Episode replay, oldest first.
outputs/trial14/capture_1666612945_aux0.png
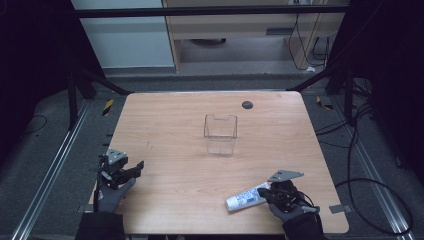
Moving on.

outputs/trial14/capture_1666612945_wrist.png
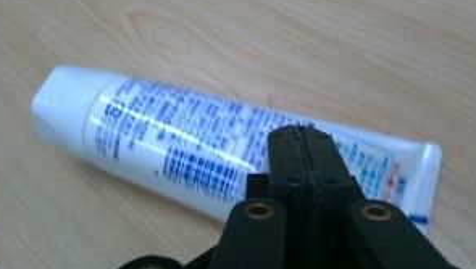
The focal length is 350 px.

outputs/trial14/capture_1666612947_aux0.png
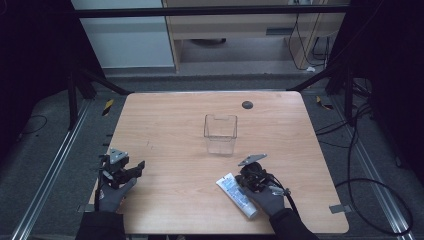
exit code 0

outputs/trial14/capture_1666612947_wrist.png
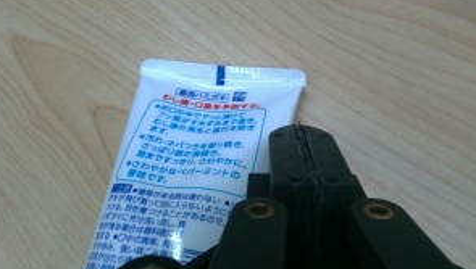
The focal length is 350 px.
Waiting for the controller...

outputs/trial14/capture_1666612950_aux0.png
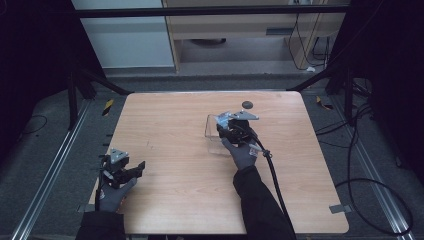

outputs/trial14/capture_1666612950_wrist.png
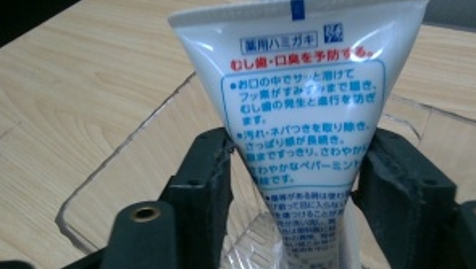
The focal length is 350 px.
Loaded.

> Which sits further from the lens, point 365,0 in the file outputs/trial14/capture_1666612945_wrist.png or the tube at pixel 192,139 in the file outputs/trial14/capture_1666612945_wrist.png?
Point 365,0 in the file outputs/trial14/capture_1666612945_wrist.png.
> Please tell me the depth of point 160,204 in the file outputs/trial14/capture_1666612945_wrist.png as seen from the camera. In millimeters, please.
153 millimetres.
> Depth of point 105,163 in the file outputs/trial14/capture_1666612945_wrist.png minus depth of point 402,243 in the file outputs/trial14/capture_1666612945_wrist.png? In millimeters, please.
87 millimetres.
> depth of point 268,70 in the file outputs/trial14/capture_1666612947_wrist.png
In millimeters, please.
130 millimetres.
